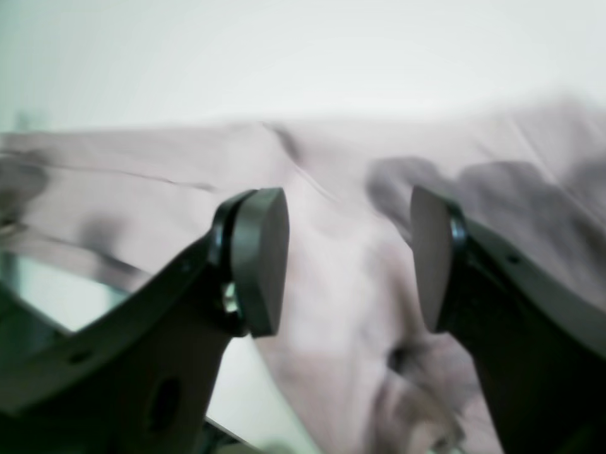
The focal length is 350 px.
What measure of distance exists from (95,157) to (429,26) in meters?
0.331

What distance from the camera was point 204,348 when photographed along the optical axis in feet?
0.274

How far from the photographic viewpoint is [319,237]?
0.234 m

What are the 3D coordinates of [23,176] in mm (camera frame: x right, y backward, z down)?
(-313, -429, -57)

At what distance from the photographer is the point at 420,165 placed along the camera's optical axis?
193 mm

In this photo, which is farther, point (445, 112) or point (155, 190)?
point (155, 190)

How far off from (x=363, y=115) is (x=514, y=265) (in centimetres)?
16.2

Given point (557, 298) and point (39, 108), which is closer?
point (557, 298)

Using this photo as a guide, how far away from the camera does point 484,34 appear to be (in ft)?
0.572

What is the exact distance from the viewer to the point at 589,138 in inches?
5.86

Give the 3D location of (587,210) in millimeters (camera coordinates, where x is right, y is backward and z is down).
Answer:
(135, -149, -8)

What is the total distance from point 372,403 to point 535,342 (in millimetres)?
169

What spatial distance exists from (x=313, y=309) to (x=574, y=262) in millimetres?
153

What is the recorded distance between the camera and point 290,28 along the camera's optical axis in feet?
0.801

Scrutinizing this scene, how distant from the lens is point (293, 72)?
24.1 cm

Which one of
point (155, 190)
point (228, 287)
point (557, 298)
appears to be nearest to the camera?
point (557, 298)

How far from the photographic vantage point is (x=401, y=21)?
200 mm

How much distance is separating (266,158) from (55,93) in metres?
0.301

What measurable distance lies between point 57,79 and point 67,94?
0.099 ft

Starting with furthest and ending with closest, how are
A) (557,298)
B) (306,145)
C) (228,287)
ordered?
1. (306,145)
2. (228,287)
3. (557,298)

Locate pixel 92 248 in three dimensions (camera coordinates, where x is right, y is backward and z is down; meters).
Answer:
(-0.205, -0.368, 0.022)

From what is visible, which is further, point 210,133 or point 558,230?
point 210,133

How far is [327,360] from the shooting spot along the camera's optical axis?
0.224 metres
